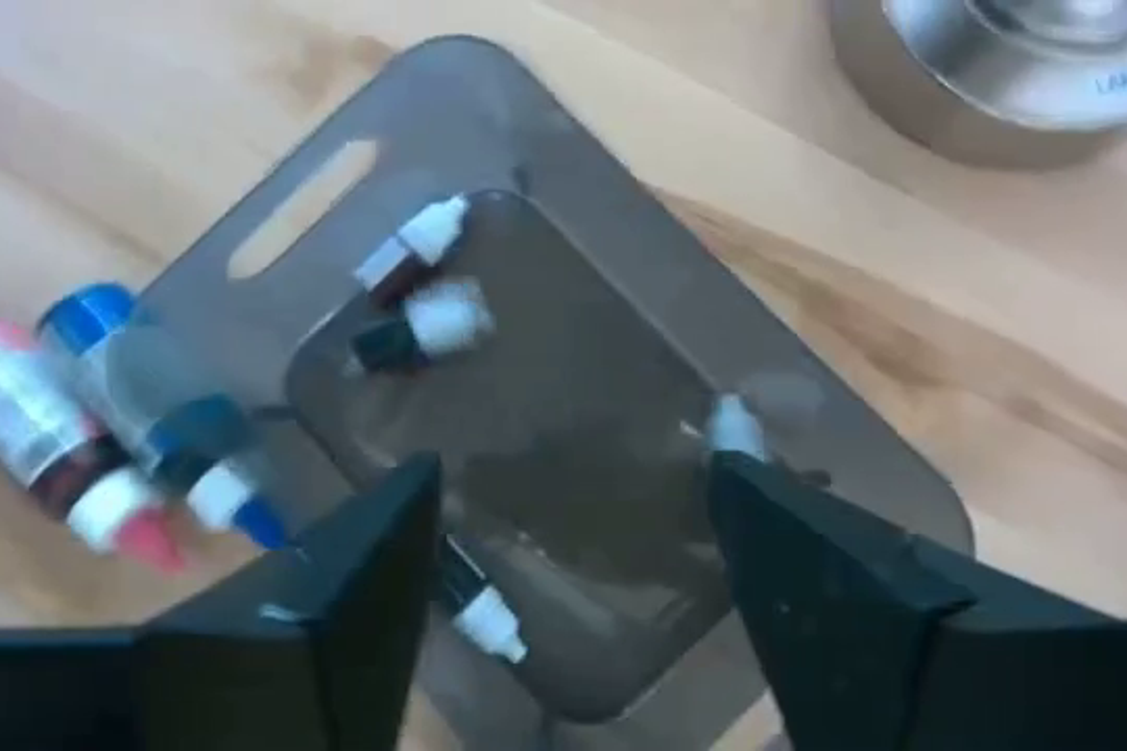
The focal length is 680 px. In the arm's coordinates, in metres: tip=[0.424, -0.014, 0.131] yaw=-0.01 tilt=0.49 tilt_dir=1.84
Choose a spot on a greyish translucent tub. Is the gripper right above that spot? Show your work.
Greyish translucent tub: pixel (583, 397)
Going straight down, the gripper lands at: (614, 469)
Error right in the image ≈ -0.010 m
Error up in the image ≈ 0.026 m
Image right, in the arm's axes = (cos(yaw), sin(yaw)) = (cos(-0.01), sin(-0.01)) = (1.000, -0.010)
Image up, in the arm's axes = (-sin(yaw), cos(yaw)) = (0.010, 1.000)
Move = error right × image right + error up × image up = -0.010 × (1.000, -0.010) + 0.026 × (0.010, 1.000) = (-0.010, 0.026) m
Target = tip + move = (0.424, -0.014) + (-0.010, 0.026) = (0.414, 0.012) m
Length of the move = √((-0.010)² + 0.026²) = 0.028 m
Lined up (within 0.02 m)? 0.028 ≥ 0.02, so no
